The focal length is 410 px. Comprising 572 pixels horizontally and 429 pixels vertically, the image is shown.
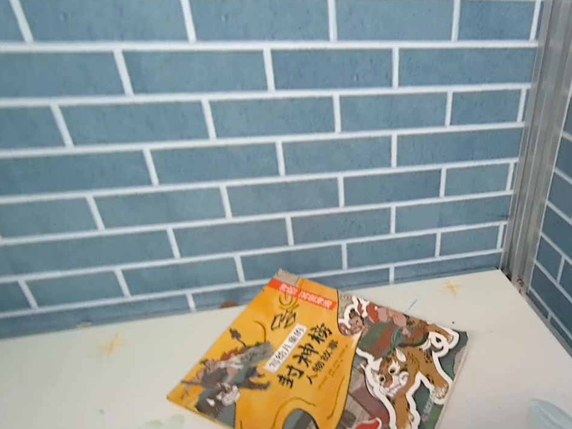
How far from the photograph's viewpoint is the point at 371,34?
1.356 feet

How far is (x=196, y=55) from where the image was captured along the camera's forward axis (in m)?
0.435

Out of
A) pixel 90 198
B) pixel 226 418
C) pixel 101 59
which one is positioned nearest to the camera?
pixel 226 418

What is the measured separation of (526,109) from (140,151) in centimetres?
41.7

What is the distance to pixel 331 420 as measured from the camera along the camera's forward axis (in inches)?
13.34

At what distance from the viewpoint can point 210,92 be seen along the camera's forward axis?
44.8 centimetres

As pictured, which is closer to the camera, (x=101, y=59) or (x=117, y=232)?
(x=101, y=59)

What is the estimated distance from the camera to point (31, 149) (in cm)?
47.8

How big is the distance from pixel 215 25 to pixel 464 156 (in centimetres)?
28.5

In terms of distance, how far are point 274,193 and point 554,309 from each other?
38.7cm

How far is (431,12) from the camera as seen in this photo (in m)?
0.400

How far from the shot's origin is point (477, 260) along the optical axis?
518mm

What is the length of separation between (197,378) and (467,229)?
35.1cm

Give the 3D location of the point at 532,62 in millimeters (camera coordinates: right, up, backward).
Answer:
(264, 155, -408)

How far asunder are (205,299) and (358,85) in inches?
12.05

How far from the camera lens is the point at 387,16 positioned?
405 millimetres

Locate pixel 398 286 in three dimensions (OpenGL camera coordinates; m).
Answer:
(0.144, -0.087, -0.506)

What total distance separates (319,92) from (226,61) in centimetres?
9.0

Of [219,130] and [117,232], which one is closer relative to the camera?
[219,130]

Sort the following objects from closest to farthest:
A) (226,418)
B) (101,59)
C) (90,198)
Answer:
(226,418) < (101,59) < (90,198)

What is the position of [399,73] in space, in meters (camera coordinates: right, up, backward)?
(0.120, 0.136, -0.426)

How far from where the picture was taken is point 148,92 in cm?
45.3

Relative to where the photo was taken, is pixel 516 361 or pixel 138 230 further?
pixel 138 230
